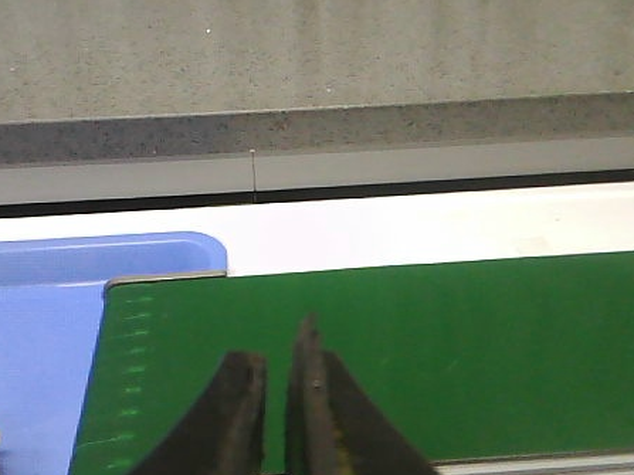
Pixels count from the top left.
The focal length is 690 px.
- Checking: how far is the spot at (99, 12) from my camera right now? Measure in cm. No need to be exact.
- Approximately 76 centimetres.
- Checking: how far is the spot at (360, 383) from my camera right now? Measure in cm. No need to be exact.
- Approximately 38 centimetres.
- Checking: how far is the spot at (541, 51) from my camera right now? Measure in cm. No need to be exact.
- Approximately 67 centimetres.
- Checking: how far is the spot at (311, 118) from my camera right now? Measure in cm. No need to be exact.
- Approximately 59 centimetres.
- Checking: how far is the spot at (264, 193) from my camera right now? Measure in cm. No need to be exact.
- Approximately 63 centimetres.
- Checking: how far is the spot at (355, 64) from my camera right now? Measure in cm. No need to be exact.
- Approximately 65 centimetres.
